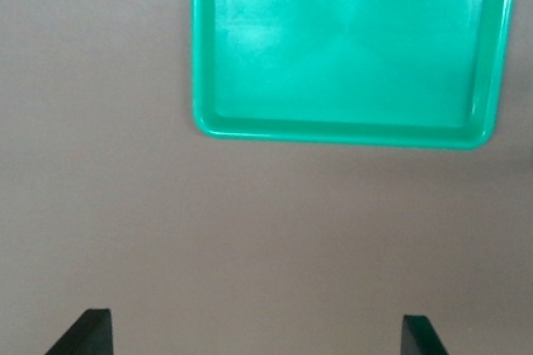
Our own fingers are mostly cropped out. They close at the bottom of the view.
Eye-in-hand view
How far does the TCP still need to travel forward to reach the level of the green tray at (355,22)? Use a full sentence.
Depth-wise, along the approach, the green tray at (355,22) lies in front of the fingers by 15.6 inches.
What's the horizontal offset of the green tray at (355,22) from the tool tip in this view? Use a full sentence.
The off-center distance of the green tray at (355,22) from the gripper centerline is 3.3 inches to the right.
Estimate the vertical offset, in the gripper frame, from the end-effector axis to the green tray at (355,22). Use a full sentence.
According to the wrist camera, the green tray at (355,22) sits relative to the claw's center line at 7.0 inches up.
